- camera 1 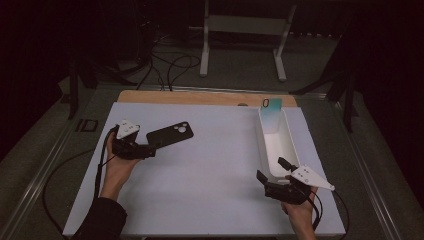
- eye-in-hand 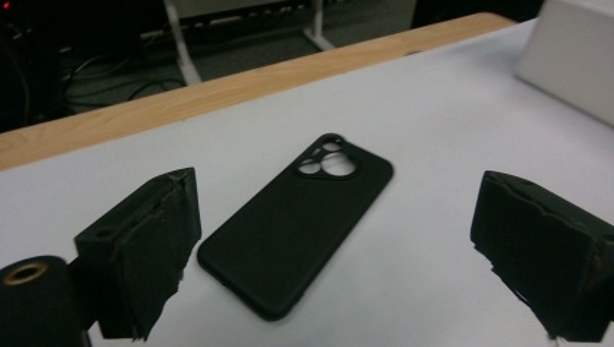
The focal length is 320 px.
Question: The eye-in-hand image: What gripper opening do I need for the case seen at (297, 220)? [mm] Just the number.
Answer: 75

